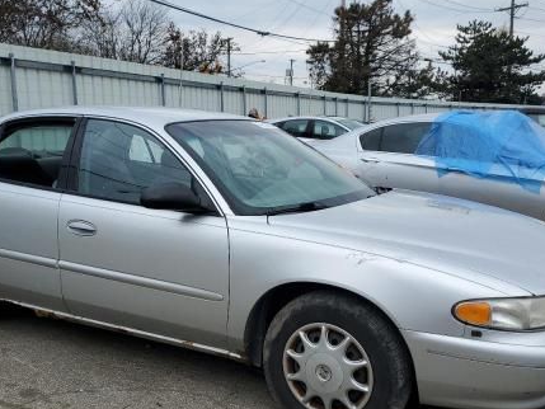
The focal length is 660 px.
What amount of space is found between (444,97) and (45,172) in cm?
6179

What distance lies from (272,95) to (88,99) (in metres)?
9.25

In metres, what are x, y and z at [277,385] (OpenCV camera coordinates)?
(0.02, 0.86, 3.09)

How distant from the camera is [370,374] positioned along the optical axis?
283cm

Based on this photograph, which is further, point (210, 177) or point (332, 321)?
point (210, 177)

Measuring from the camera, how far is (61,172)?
12.7 ft

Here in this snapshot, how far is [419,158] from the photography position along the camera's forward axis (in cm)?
742

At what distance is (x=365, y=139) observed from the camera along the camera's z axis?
7.98m

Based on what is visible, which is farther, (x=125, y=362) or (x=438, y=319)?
(x=125, y=362)

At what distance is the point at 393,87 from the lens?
5713 cm

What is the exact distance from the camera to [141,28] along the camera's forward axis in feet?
154

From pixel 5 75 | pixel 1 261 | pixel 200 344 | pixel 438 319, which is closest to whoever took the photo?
pixel 438 319

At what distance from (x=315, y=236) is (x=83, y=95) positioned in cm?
1009

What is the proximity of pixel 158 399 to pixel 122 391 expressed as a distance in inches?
8.8

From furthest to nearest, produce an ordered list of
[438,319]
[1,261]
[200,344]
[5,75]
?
1. [5,75]
2. [1,261]
3. [200,344]
4. [438,319]

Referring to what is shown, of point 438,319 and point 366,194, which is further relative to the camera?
point 366,194

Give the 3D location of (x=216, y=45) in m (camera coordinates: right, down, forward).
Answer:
(-4.20, -11.87, 49.44)

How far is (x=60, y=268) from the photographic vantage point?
3724 mm

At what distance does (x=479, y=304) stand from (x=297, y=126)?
12208mm

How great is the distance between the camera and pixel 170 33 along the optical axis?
155 feet

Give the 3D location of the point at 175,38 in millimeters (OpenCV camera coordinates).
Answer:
(-6920, -11826, 47210)

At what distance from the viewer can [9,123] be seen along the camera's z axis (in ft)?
14.2

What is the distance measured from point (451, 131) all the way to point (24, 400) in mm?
5500
